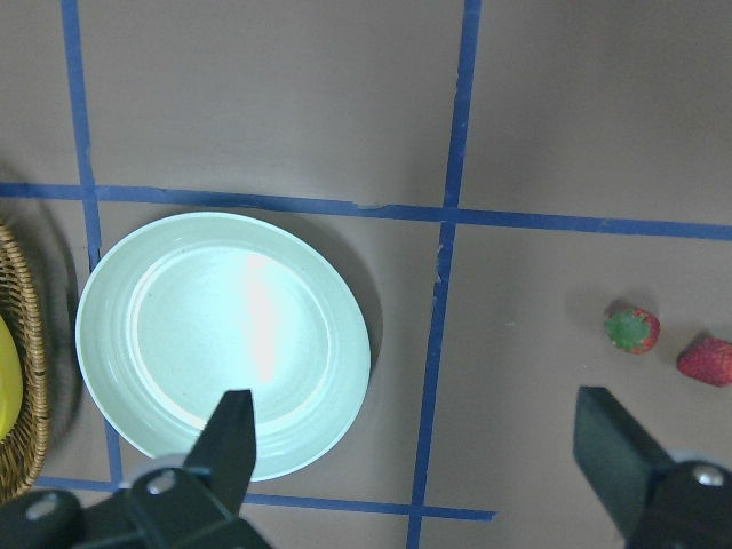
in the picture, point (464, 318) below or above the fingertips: above
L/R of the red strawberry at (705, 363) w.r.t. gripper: right
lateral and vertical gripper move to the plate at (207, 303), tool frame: 5.1 in to the left and 1.0 in down
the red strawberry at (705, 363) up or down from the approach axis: down
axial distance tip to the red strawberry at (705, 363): 7.4 in
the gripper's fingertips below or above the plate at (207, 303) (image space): below
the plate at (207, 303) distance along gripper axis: 8.0 in
